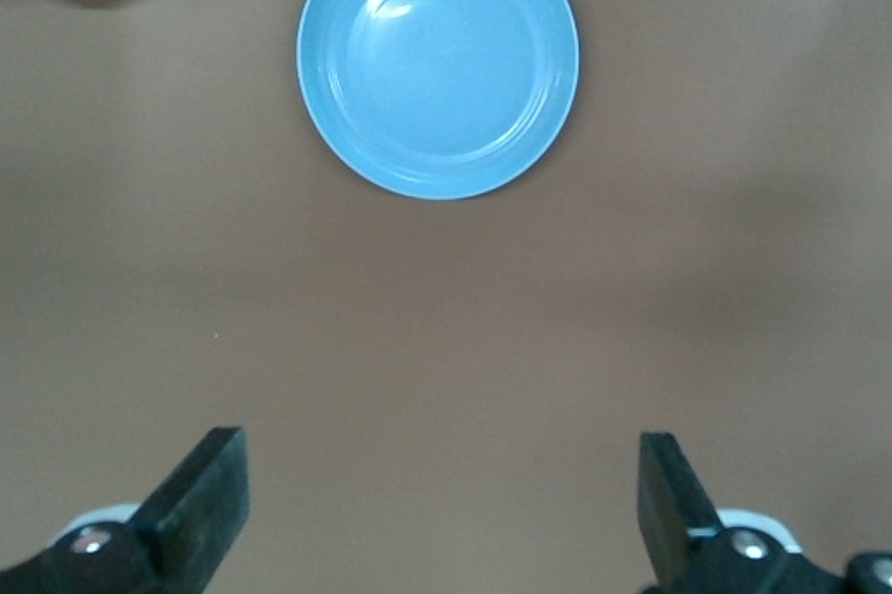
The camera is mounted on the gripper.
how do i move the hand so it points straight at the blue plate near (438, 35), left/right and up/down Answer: The offset is 2.6 cm to the left and 14.6 cm up.
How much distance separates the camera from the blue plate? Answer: It's about 48.6 cm away.
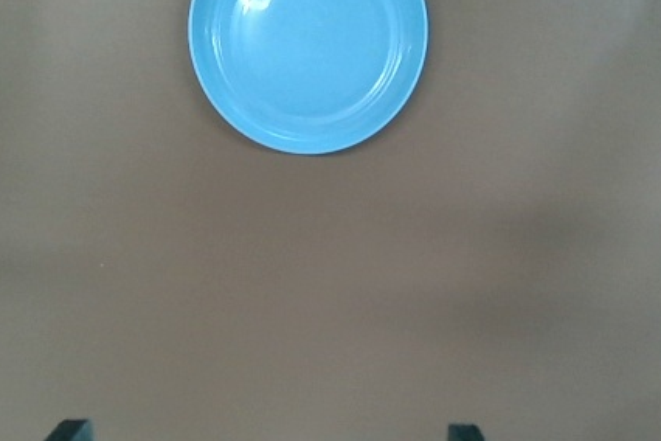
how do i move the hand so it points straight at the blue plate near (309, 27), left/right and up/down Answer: The offset is 0.9 cm to the right and 18.3 cm up.
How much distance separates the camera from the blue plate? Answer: It's about 51.7 cm away.
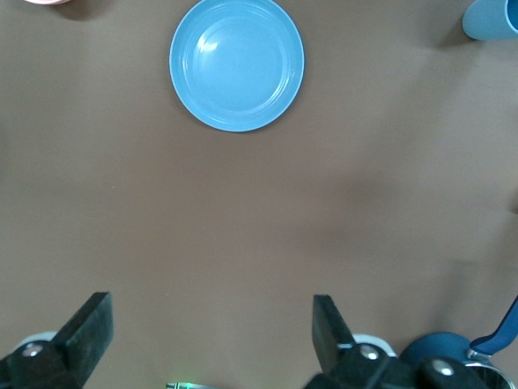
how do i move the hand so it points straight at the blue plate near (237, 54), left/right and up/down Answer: The offset is 1.3 cm to the right and 20.6 cm up.
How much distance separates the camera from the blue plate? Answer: It's about 51.8 cm away.
